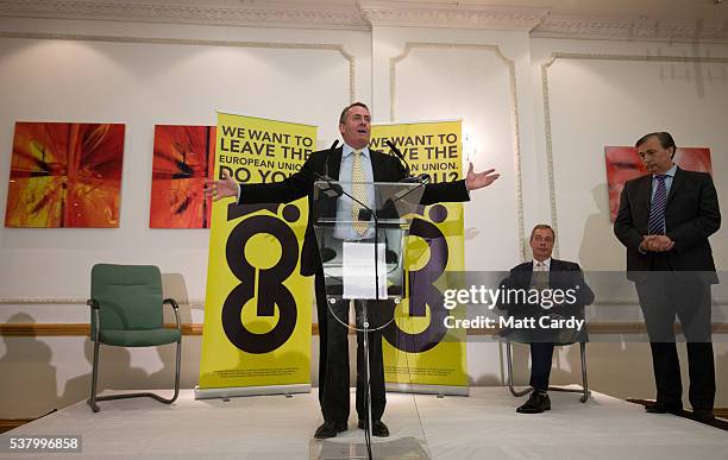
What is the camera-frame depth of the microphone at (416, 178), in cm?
195.7
